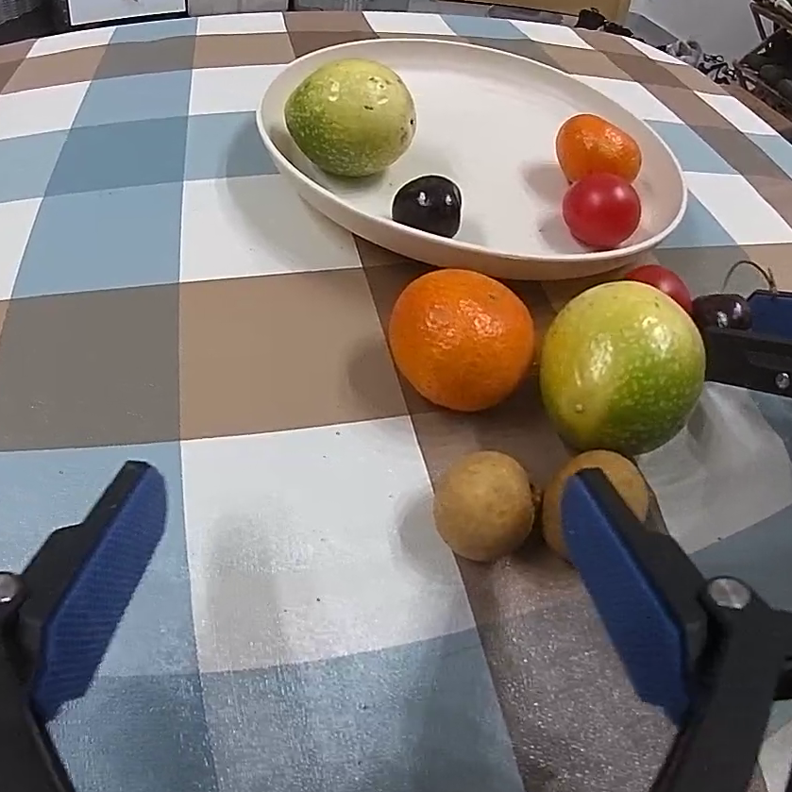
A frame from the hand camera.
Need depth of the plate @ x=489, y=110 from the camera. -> 13.8 inches
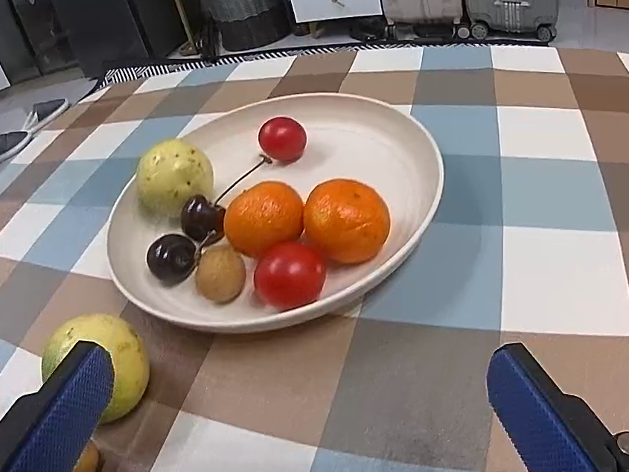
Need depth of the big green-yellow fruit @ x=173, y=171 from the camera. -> 11.2 inches
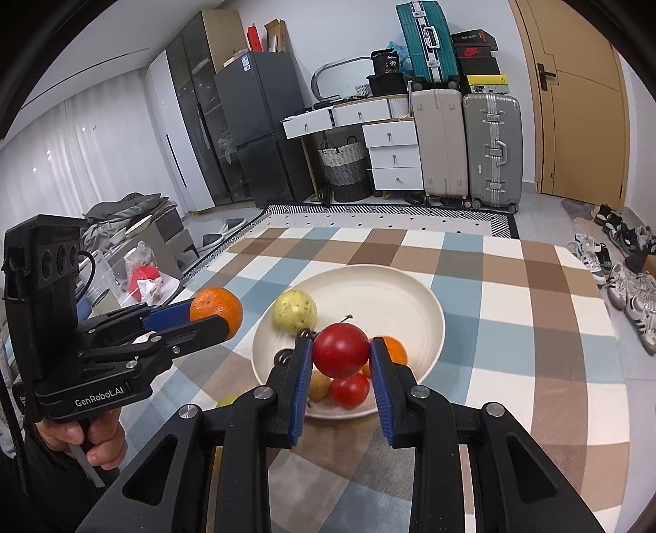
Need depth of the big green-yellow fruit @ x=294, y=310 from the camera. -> 11.1 inches
